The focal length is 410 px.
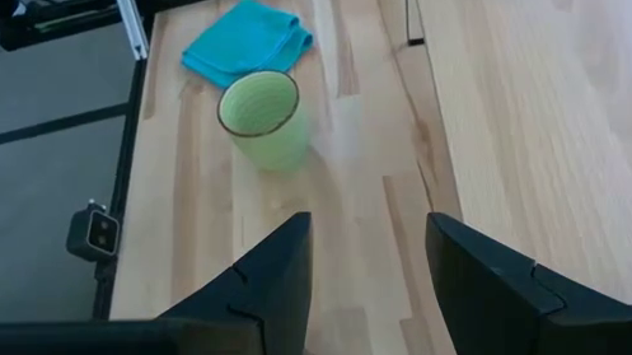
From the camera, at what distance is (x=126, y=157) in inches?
22.55

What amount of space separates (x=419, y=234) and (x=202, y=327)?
414 mm

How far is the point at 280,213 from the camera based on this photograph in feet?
1.575

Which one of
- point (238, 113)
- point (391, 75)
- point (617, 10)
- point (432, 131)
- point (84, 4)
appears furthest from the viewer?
point (84, 4)

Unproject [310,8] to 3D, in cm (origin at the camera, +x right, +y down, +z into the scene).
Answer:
(-0.7, -26.6, 64.2)

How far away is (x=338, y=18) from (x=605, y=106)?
416mm

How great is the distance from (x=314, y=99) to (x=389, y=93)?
0.100 metres

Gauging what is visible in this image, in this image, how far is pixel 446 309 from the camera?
94mm

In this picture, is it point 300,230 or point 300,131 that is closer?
point 300,230

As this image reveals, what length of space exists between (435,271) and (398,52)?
0.504 meters

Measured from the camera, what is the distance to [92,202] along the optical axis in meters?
0.487

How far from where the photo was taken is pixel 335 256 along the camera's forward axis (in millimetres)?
441

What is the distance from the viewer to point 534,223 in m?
0.264

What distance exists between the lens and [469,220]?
0.904 ft

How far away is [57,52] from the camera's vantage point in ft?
7.054

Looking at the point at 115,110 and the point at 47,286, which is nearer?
the point at 47,286

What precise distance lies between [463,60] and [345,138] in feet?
0.646

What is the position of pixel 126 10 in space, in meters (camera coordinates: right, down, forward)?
(-0.297, -0.262, 0.656)

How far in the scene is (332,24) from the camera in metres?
0.613

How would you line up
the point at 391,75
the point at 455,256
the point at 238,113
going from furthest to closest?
the point at 391,75
the point at 238,113
the point at 455,256

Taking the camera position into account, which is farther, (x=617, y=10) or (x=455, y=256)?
(x=617, y=10)

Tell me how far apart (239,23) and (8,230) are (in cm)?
152.2

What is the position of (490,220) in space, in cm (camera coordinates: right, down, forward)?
(11.7, 2.9, 27.2)
